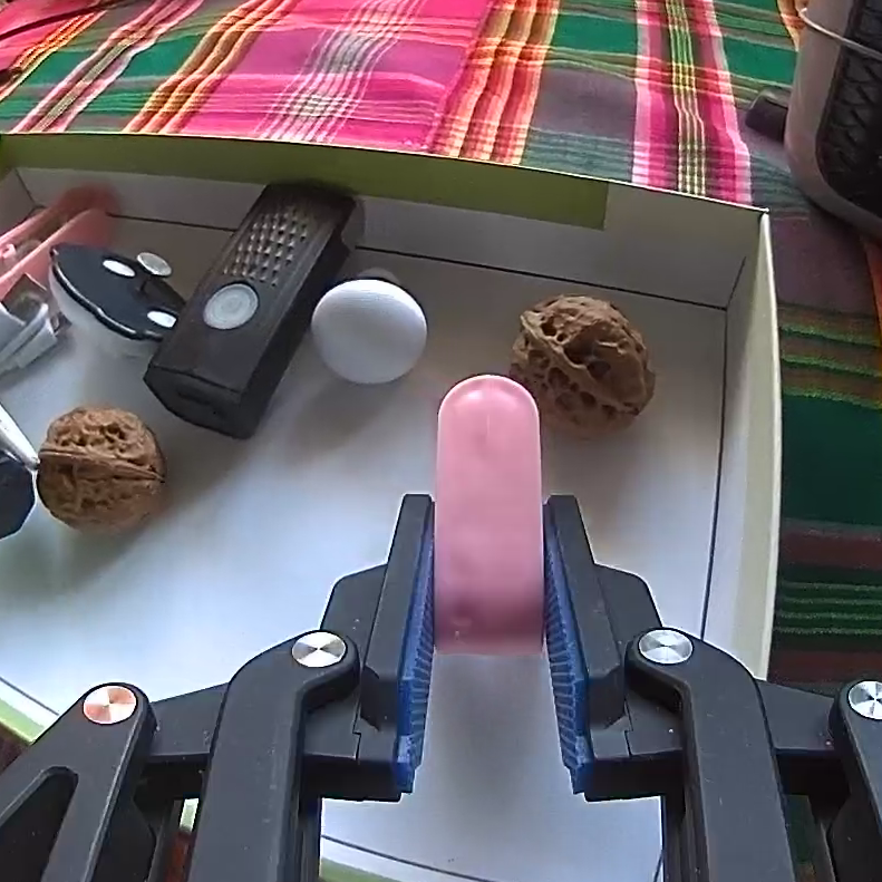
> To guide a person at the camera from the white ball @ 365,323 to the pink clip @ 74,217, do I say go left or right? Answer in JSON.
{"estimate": "left"}
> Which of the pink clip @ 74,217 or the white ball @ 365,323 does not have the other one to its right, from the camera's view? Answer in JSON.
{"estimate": "the white ball"}
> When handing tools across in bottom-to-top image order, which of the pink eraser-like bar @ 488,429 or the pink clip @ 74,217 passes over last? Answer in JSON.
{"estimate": "the pink clip"}
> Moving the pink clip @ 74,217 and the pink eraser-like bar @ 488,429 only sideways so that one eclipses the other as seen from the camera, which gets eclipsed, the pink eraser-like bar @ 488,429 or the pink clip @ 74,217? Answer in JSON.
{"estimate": "the pink clip"}
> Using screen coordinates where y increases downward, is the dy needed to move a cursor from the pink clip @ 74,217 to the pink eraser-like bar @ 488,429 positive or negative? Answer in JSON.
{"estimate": "positive"}
